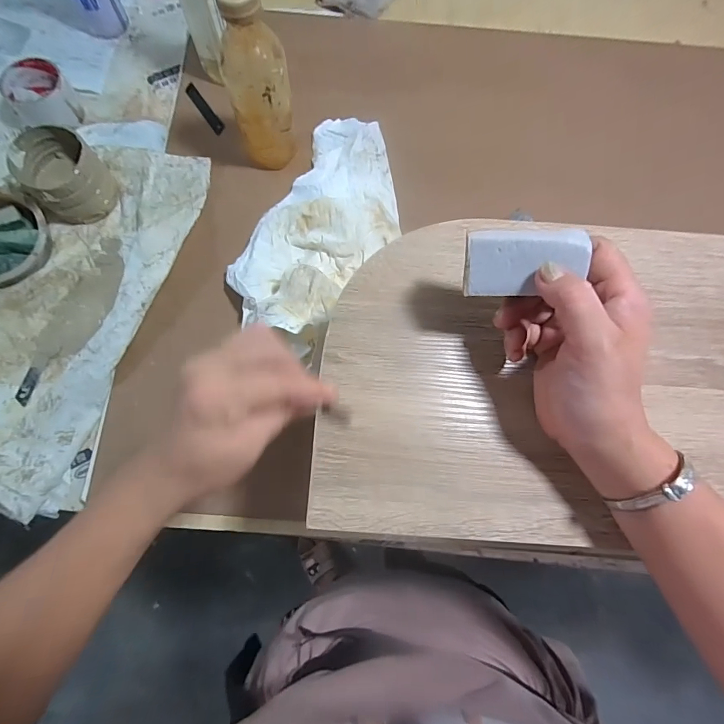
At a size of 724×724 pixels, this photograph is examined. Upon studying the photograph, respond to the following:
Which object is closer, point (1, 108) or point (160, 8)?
point (1, 108)

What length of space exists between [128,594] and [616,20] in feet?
5.617

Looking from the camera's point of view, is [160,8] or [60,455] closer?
[60,455]

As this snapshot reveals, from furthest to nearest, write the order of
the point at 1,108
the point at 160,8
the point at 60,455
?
the point at 160,8, the point at 1,108, the point at 60,455

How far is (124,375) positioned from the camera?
0.472 meters

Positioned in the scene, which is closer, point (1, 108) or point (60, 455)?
point (60, 455)

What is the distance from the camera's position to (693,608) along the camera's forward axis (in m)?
0.222

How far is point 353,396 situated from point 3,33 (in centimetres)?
83.3

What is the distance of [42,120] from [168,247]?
0.275 meters

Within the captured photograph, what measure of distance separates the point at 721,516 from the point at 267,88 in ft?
1.702

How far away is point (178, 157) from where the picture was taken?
0.550 metres

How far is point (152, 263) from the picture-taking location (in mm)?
483

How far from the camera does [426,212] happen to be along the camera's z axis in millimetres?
775

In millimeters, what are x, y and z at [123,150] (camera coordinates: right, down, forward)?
(-325, -289, 545)

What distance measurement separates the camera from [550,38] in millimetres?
644

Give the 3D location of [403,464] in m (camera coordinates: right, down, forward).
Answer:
(0.027, 0.069, 0.270)

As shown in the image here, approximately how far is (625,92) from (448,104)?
26.9cm

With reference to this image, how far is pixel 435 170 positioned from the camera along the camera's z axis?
762mm

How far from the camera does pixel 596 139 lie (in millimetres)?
642

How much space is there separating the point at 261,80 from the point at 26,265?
36.4 centimetres

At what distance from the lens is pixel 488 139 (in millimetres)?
730

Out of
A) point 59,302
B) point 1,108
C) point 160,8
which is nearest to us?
point 59,302

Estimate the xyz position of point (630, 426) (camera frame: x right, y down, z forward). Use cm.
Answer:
(14.7, 3.5, 22.5)
